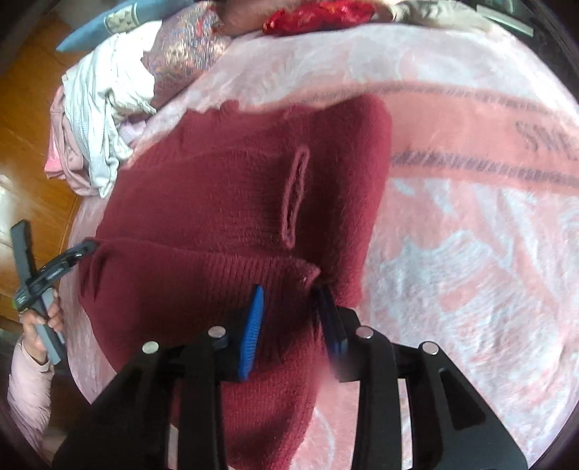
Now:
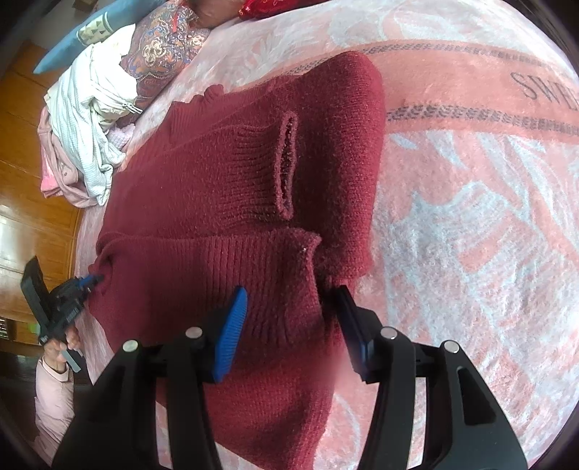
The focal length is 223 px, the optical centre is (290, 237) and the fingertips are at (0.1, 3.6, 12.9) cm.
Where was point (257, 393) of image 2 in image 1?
[246, 401]
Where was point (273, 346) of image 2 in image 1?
[265, 361]
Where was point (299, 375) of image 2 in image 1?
[286, 387]
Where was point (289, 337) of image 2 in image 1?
[282, 354]
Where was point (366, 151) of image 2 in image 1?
[368, 197]
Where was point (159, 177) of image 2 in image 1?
[166, 184]
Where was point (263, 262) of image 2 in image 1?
[263, 285]
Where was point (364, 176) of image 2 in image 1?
[363, 220]
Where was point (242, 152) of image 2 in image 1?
[252, 176]
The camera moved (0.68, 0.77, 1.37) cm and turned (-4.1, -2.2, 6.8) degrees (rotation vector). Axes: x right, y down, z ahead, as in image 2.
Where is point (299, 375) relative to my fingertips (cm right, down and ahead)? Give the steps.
Same point in image 1: (286, 387)
Lens distortion: too large to triangulate
Estimated depth ≈ 11.0 cm
Right of the camera ≈ 0.5 cm
Down from the camera ≈ 7.9 cm
From the fingertips = (right, down, depth) − fingertips = (0.5, 7.9, 11.0) − (0.1, 3.6, 12.9) = (0.4, 4.3, -1.9) cm
Would closing now pinch that exact spot? no
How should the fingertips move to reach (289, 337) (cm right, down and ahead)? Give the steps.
Same point in image 1: (282, 354)
Lens distortion: too large to triangulate
Estimated depth ≈ 11.5 cm
Right of the camera ≈ 0.0 cm
Down from the camera ≈ 5.6 cm
From the fingertips = (right, down, depth) − fingertips = (0.0, 5.6, 11.5) − (0.1, 3.6, 12.9) = (-0.1, 2.0, -1.4) cm
Would closing now pinch that exact spot? maybe
